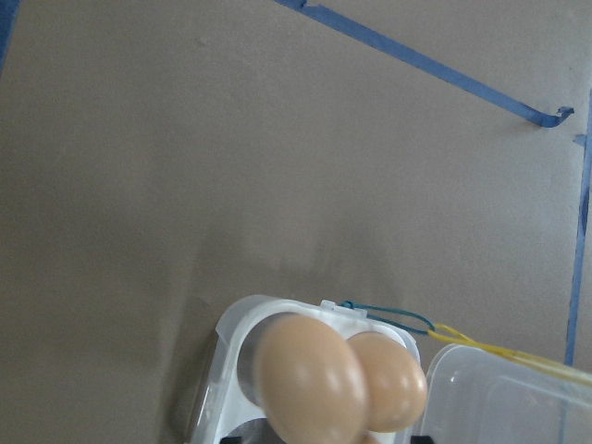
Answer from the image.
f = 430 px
Q: i need the depth for point (x=346, y=209)
(1) 24.8 cm
(2) 46.3 cm
(3) 162.0 cm
(4) 86.6 cm
A: (1)
Q: Distance of point (x=163, y=353) from the lens?
(1) 20.2 cm
(2) 36.8 cm
A: (1)
Q: Can you tell how far point (x=389, y=158) is from the camera?
(1) 40.1 cm
(2) 61.4 cm
(3) 26.2 cm
A: (3)
Q: What's the range from the camera to point (x=121, y=239)?
(1) 19.5 cm
(2) 11.7 cm
A: (1)
Q: Tell me the distance from the viewpoint to point (x=159, y=41).
(1) 20.4 cm
(2) 11.4 cm
A: (1)
Q: Kindly provide the distance between point (x=159, y=41) and point (x=121, y=239).
(1) 2.8 cm
(2) 4.2 cm
(3) 6.3 cm
(4) 9.5 cm
A: (4)
